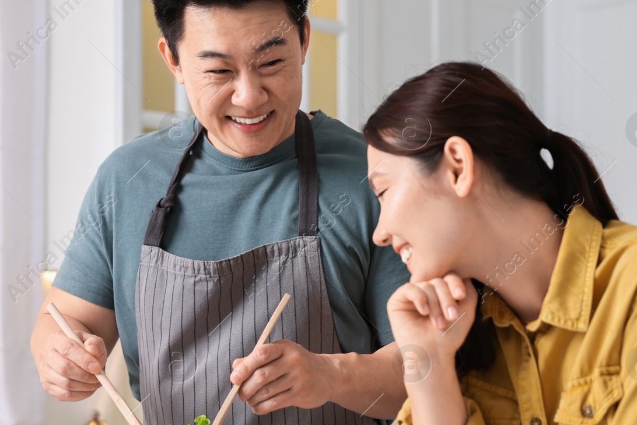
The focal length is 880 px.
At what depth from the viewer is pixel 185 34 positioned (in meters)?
1.57

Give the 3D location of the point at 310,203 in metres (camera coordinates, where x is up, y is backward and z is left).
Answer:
(0.02, -1.61, 0.02)

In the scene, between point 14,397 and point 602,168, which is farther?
point 602,168

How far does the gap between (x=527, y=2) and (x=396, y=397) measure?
9.37ft

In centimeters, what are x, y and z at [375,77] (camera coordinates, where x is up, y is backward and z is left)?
(53, -347, -22)

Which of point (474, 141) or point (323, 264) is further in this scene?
point (323, 264)

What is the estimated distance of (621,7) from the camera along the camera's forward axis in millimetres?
3625

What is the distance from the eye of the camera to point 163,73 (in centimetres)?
300

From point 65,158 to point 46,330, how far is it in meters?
1.51

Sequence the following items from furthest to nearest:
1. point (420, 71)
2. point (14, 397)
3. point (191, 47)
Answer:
point (420, 71) → point (14, 397) → point (191, 47)

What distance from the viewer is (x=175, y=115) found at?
9.74 ft

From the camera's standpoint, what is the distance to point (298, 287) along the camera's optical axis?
1.55 metres

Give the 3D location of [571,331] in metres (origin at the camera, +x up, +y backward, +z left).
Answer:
(-0.16, -1.19, -0.34)

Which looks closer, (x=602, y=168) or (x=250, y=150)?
(x=250, y=150)

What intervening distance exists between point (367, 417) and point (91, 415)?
5.45 feet

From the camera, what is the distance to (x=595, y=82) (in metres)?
3.72

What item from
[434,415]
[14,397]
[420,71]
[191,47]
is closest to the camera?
[434,415]

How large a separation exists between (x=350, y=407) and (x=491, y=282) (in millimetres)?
362

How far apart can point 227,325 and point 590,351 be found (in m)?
0.66

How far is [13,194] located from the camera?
9.55 feet

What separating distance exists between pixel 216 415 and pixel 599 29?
9.26 ft

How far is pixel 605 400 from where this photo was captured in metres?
1.12

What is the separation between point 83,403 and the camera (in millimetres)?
3027
